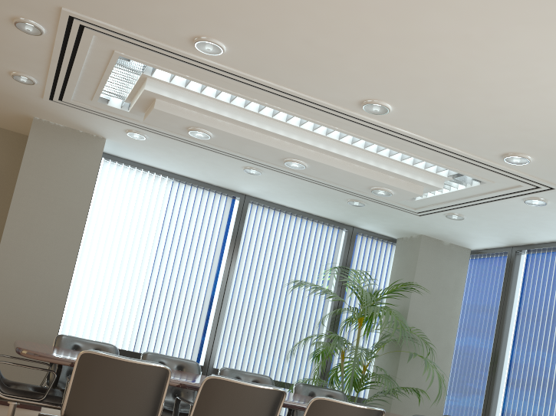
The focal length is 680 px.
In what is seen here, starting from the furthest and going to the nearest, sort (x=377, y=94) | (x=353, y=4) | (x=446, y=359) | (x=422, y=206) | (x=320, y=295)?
(x=446, y=359) → (x=320, y=295) → (x=422, y=206) → (x=377, y=94) → (x=353, y=4)

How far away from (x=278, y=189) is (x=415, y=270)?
2.18m

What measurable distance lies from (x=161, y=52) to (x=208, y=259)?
4046mm

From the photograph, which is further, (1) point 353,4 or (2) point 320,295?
(2) point 320,295

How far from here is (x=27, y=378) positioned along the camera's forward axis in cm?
689

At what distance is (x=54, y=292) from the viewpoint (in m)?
7.11

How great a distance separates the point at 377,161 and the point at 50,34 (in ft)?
9.80

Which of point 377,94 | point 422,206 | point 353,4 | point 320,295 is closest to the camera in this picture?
point 353,4

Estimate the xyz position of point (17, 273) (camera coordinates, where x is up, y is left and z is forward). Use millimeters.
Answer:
(-693, 2748, 6990)

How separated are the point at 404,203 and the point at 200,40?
375cm

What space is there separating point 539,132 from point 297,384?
3716mm

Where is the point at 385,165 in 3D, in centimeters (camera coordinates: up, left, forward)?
(39, -98, 629)

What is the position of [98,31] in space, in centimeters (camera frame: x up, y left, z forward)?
(124, 127, 485)

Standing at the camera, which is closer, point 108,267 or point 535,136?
point 535,136

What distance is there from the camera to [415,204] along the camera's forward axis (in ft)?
25.1

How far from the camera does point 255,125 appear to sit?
5846 millimetres

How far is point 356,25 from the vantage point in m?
4.08

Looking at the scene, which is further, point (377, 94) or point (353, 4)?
point (377, 94)

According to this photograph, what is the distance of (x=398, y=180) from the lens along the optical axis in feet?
21.2

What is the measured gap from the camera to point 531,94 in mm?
4494

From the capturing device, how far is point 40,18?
483 cm

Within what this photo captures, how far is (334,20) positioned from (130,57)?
1.82 m

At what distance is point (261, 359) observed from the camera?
8.70 m
